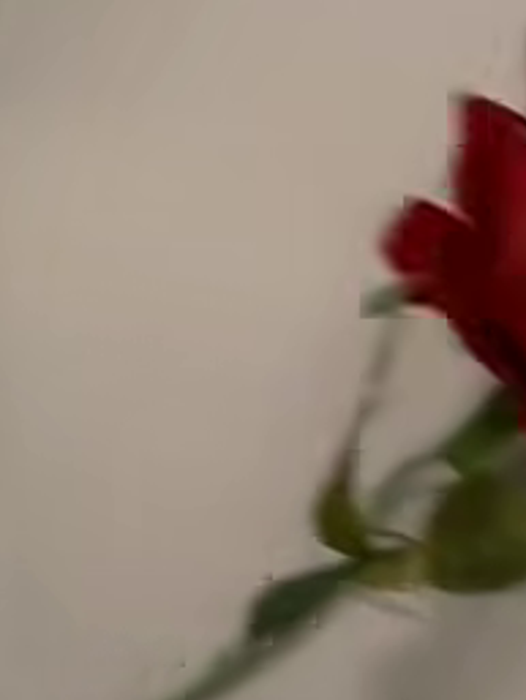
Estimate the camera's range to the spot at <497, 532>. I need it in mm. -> 275 mm
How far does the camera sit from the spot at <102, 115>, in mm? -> 481 mm
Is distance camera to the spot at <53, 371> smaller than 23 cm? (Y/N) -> N
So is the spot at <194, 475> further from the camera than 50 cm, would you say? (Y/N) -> N
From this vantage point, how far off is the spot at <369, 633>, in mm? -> 303 mm
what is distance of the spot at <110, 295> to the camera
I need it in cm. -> 43.4 cm
